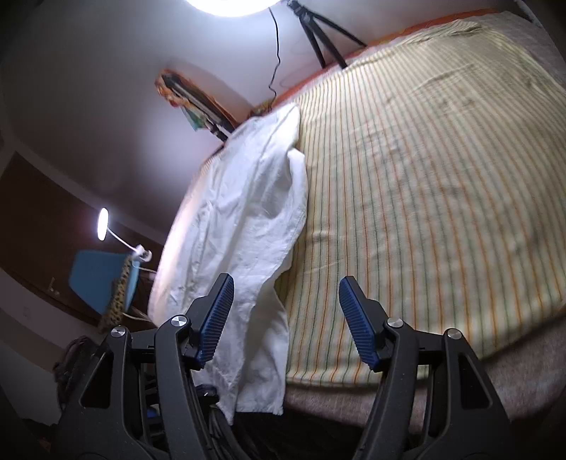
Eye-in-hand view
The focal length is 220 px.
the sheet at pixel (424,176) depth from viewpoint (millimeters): 153
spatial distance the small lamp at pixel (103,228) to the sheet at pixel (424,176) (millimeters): 822
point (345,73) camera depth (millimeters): 327
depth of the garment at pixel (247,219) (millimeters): 298
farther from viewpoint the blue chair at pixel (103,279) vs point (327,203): blue chair at pixel (103,279)
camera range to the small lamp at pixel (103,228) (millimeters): 546
